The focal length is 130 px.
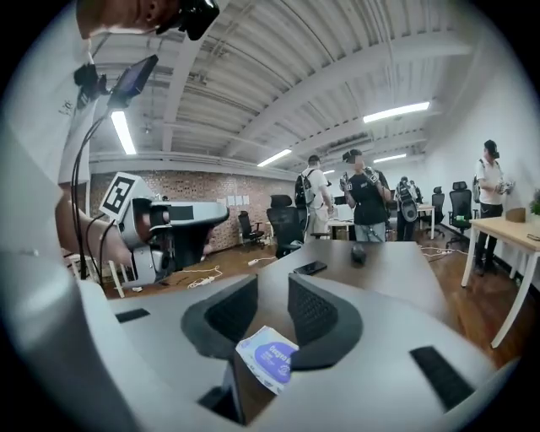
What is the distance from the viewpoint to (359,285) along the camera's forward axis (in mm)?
379

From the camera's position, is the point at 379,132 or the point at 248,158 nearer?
the point at 379,132

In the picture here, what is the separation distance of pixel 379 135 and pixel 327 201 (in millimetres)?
3300

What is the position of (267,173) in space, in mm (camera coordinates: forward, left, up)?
(4838, 128, 1540)

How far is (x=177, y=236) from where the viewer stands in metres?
0.162

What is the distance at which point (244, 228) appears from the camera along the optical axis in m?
3.698

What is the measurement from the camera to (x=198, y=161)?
309.9cm

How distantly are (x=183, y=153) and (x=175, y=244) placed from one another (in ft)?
10.853

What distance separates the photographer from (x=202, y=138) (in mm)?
2674

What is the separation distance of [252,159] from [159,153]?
9.745ft

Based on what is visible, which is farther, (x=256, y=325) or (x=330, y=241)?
(x=330, y=241)

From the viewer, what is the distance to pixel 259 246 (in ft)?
12.294

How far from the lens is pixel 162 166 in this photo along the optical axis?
252.6 cm

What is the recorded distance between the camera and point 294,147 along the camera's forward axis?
3573 mm

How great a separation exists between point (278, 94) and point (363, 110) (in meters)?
1.821

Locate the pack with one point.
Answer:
(267, 359)

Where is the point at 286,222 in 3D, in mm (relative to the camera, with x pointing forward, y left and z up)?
(1527, -185, -116)

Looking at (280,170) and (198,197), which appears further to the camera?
(280,170)
